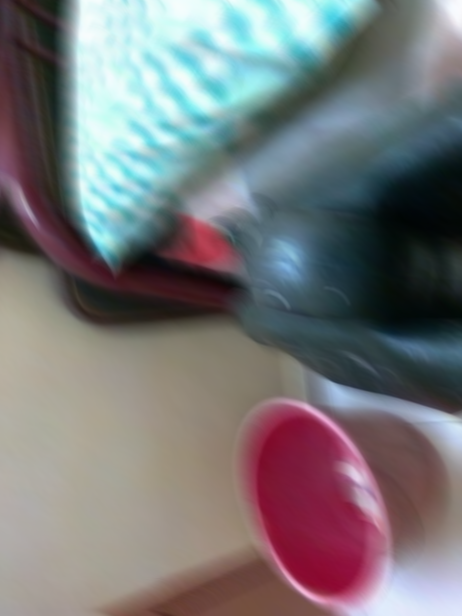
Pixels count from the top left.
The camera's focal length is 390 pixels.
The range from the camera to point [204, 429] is 71.3 centimeters.
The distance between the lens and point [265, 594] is 71.3 centimeters.
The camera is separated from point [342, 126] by 34.9 centimeters.
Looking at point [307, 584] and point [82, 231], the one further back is point [307, 584].
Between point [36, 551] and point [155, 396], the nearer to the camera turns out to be point [36, 551].
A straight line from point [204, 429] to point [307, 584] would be 29.0 centimeters long.
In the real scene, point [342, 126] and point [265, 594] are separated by 77.9 centimeters, point to point.
